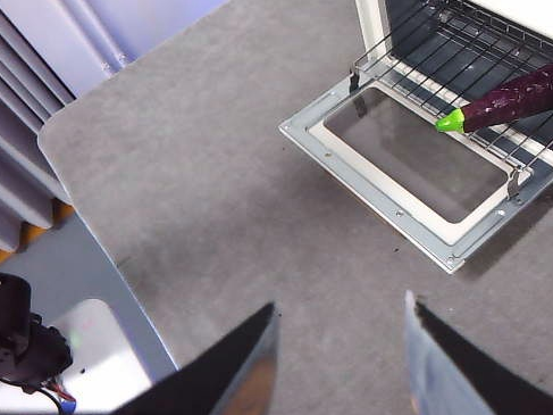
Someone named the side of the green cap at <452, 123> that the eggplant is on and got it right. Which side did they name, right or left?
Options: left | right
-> right
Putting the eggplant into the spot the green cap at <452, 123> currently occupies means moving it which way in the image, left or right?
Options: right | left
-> left
